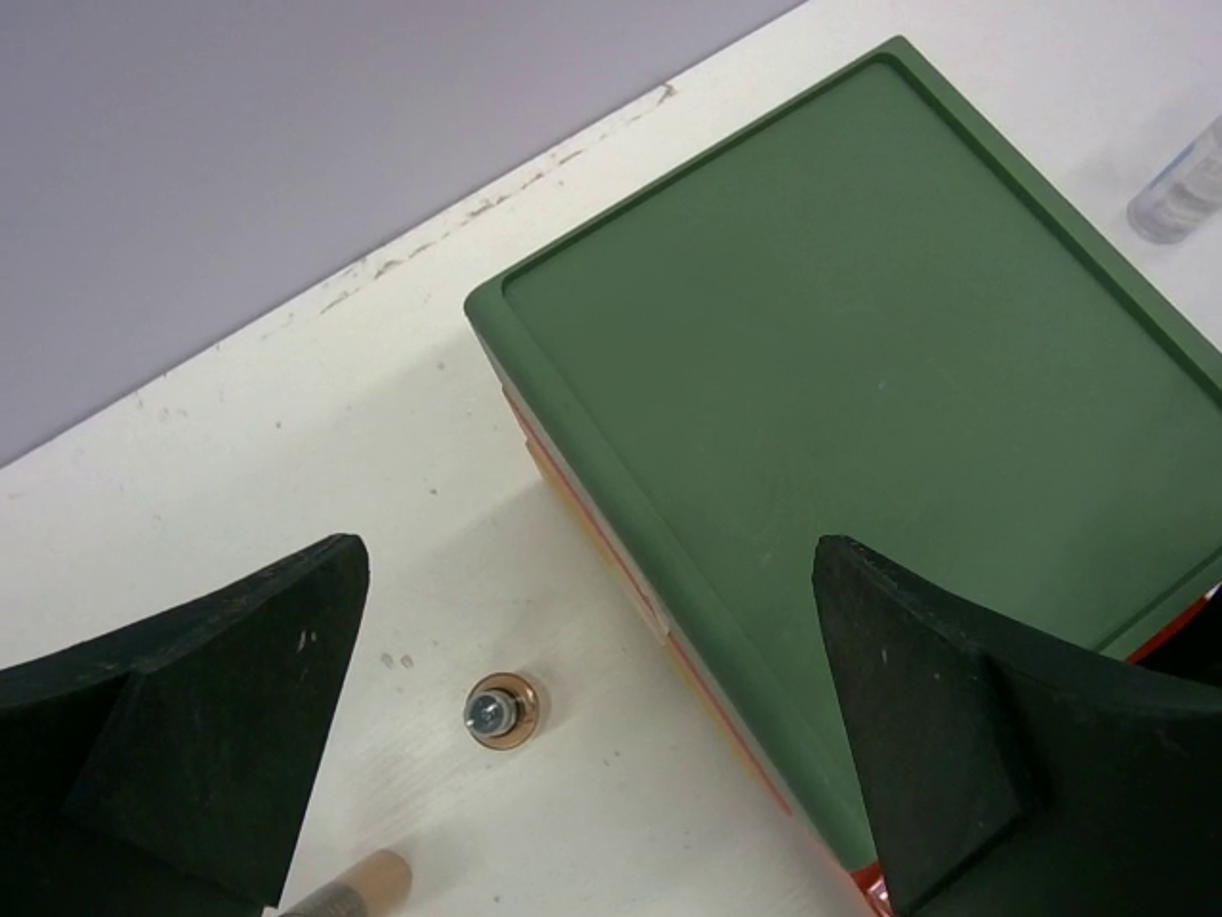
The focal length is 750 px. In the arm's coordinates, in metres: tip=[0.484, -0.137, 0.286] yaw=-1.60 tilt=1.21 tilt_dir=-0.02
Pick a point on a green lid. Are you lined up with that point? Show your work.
Green lid: at (850, 325)
Going straight down, the gripper lands at: (620, 661)
Error right in the picture ≈ 0.078 m
Error up in the picture ≈ 0.083 m
Picture right, in the arm's axes = (cos(yaw), sin(yaw)) = (cos(-1.60), sin(-1.60)) = (-0.029, -1.000)
Picture up, in the arm's axes = (-sin(yaw), cos(yaw)) = (1.000, -0.029)
Move = error right × picture right + error up × picture up = 0.078 × (-0.029, -1.000) + 0.083 × (1.000, -0.029) = (0.081, -0.080) m
Target = tip + move = (0.484, -0.137) + (0.081, -0.080) = (0.565, -0.217) m
Distance to move = √(0.081² + (-0.080)²) = 0.114 m
Lined up (within 0.02 m)? 0.114 ≥ 0.02, so no
